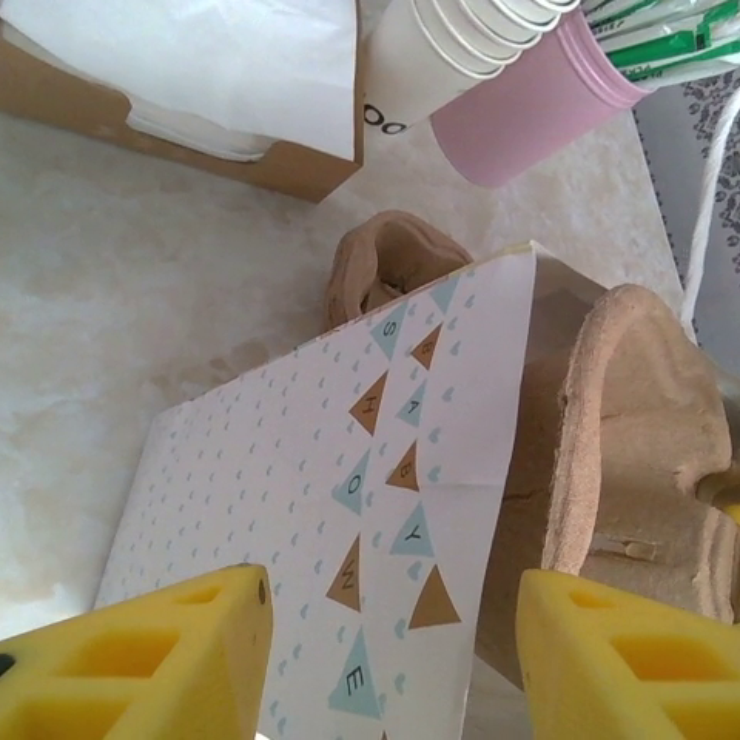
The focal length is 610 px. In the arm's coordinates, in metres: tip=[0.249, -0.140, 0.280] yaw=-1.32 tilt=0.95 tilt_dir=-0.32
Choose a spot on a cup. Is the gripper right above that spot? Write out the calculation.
Cup: at (563, 88)
Going straight down, the gripper lands at: (64, 569)
Offset right in the picture: about 0.255 m
Offset up in the picture: about 0.336 m
Picture right, in the arm's axes = (cos(yaw), sin(yaw)) = (cos(-1.32), sin(-1.32)) = (0.248, -0.969)
Picture up, in the arm's axes = (-sin(yaw), cos(yaw)) = (0.969, 0.248)
Move = offset right * picture right + offset up * picture up = 0.255 * (0.248, -0.969) + 0.336 * (0.969, 0.248) = (0.389, -0.164) m
New position = tip + move = (0.249, -0.140) + (0.389, -0.164) = (0.638, -0.304) m
Distance to move = sqrt(0.389^2 + (-0.164)^2) = 0.422 m
Lined up (within 0.02 m)? 0.422 >= 0.02, so no
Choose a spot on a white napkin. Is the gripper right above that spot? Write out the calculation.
White napkin: at (265, 68)
Going straight down, the gripper lands at: (64, 569)
Offset right in the picture: about 0.059 m
Offset up in the picture: about 0.298 m
Picture right, in the arm's axes = (cos(yaw), sin(yaw)) = (cos(-1.32), sin(-1.32)) = (0.248, -0.969)
Picture up, in the arm's axes = (-sin(yaw), cos(yaw)) = (0.969, 0.248)
Move = offset right * picture right + offset up * picture up = 0.059 * (0.248, -0.969) + 0.298 * (0.969, 0.248) = (0.303, 0.017) m
New position = tip + move = (0.249, -0.140) + (0.303, 0.017) = (0.552, -0.123) m
Distance to move = sqrt(0.303^2 + 0.017^2) = 0.303 m
Lined up (within 0.02 m)? 0.303 >= 0.02, so no
